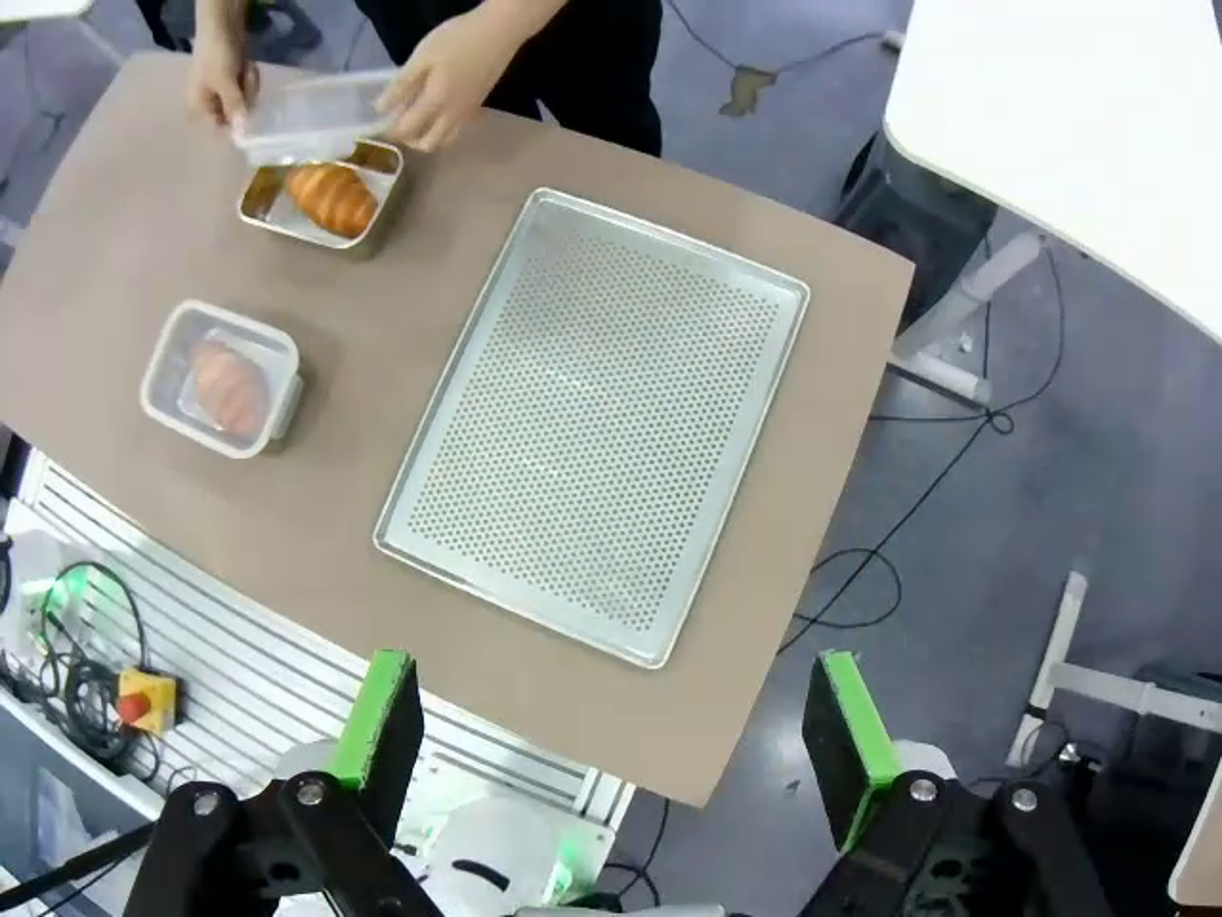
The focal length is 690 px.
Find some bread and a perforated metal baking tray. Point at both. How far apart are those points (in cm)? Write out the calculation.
Bread: at (335, 197), depth ≈ 66.2 cm
Perforated metal baking tray: at (592, 421), depth ≈ 66.3 cm
Difference across the image ≈ 37.1 cm
Depth difference = 66.3 - 66.2 = 0.1 cm
Straight-line distance = √(difference across the image² + depth difference²) = √(37.1² + 0.1²) = 37.1 cm
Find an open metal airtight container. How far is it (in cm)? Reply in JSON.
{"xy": [268, 209], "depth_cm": 70.6}
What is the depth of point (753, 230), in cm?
68.1
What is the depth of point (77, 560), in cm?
81.8
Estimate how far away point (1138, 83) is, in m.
0.699
